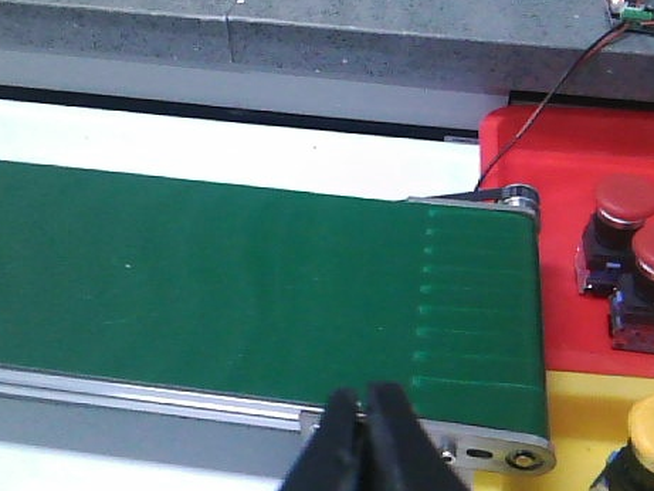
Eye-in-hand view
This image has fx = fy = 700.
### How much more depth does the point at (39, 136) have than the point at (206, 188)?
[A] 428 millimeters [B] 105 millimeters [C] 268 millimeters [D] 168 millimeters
D

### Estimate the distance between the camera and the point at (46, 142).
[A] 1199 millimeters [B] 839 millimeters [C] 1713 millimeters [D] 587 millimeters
D

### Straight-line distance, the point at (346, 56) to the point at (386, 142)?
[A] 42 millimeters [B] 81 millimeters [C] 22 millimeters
B

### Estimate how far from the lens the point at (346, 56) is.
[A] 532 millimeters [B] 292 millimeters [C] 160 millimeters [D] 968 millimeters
A

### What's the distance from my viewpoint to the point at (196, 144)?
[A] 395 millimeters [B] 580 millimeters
B

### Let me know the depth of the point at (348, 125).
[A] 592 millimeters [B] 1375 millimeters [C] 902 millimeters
A

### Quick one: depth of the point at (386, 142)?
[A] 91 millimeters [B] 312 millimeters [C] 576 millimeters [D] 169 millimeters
C

